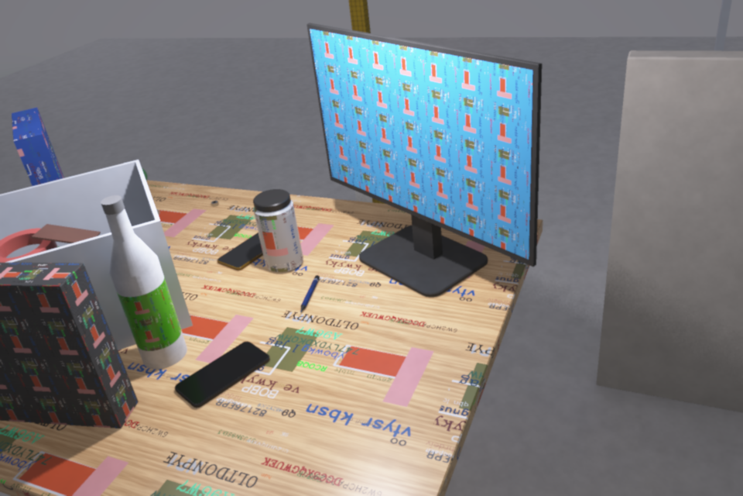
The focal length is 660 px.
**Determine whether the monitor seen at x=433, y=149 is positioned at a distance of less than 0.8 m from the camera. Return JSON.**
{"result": false}

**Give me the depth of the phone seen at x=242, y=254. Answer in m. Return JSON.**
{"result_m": 1.39}

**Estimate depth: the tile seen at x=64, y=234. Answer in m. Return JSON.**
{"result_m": 1.18}

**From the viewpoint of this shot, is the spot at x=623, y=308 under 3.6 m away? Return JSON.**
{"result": true}

